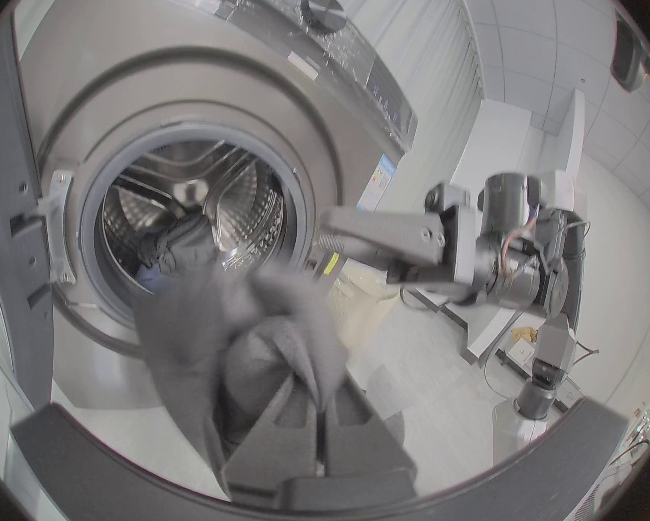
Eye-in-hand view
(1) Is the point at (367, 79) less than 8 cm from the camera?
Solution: nope
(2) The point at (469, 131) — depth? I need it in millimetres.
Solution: 1803 mm, roughly.
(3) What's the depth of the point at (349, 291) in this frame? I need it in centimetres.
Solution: Approximately 76.6 cm.
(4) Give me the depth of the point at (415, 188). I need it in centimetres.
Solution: The camera is 158.0 cm from the point at (415, 188).
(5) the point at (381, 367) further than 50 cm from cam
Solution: yep
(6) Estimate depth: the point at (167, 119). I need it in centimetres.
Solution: 12.3 cm or so.
